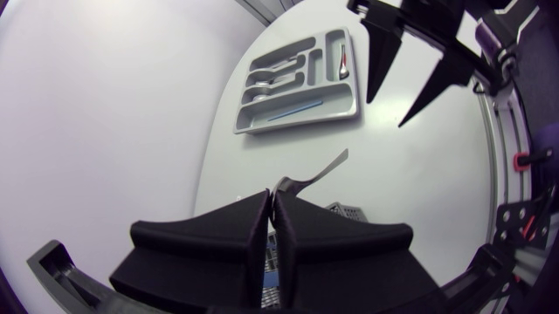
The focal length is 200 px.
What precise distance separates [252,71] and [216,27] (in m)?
0.473

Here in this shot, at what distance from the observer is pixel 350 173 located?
0.367 m

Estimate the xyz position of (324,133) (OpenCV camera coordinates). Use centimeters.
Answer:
(12.1, -1.9, 43.9)

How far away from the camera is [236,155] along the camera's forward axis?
0.629m

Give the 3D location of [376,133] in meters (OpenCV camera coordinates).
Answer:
(0.209, -0.019, 0.356)

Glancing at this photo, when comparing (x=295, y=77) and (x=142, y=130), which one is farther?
(x=142, y=130)

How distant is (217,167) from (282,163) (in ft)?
0.958

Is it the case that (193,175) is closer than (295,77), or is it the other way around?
(295,77)

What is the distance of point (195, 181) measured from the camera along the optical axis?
74.8 cm

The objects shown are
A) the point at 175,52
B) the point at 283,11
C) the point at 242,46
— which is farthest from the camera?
the point at 283,11

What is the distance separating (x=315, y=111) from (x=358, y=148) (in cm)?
15.0

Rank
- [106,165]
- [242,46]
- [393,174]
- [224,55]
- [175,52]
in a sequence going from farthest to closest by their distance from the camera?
[242,46] → [224,55] → [175,52] → [106,165] → [393,174]

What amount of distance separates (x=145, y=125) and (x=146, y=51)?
0.985 feet

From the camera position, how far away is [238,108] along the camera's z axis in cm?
59.9

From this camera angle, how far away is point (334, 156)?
40.3 cm

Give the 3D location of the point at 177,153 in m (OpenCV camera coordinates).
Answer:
(-0.360, 0.042, 0.704)

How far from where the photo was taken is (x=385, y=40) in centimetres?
13.1

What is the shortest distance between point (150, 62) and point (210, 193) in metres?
0.558

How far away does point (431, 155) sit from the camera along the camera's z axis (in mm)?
266

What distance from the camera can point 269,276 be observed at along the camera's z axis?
0.898 feet

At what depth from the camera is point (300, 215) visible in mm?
63

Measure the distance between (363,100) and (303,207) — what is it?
0.391 metres

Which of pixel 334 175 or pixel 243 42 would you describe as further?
pixel 243 42
